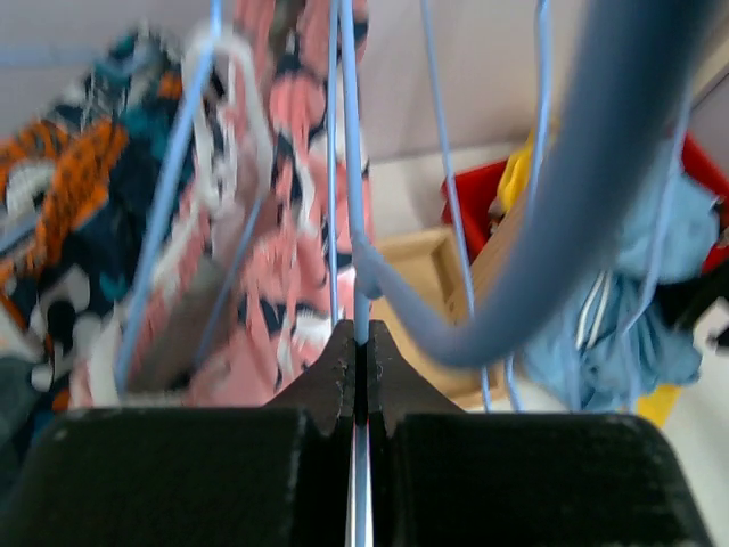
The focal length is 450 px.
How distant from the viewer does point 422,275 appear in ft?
2.05

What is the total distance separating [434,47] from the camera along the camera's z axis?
1.752ft

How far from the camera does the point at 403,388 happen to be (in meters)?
0.09

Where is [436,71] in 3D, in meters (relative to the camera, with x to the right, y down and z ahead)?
(0.086, -0.262, 0.567)

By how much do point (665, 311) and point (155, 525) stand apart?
1.951 ft

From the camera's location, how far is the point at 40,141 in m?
0.23

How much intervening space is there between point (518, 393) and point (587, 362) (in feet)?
0.33

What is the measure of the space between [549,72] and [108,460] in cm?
68.6

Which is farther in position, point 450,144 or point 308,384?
point 450,144

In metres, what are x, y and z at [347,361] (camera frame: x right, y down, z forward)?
(-0.005, 0.020, 0.103)

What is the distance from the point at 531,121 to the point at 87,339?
2.235 feet

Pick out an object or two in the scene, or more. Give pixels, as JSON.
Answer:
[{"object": "blue wire hanger", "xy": [354, 228]}]

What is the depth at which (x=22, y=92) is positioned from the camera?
0.43m

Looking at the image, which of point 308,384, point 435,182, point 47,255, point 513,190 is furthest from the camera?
point 435,182

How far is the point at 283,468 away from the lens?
0.103 ft

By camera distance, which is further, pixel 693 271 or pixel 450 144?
pixel 450 144

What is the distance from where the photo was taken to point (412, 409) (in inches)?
3.01

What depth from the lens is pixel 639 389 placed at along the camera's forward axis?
497 millimetres
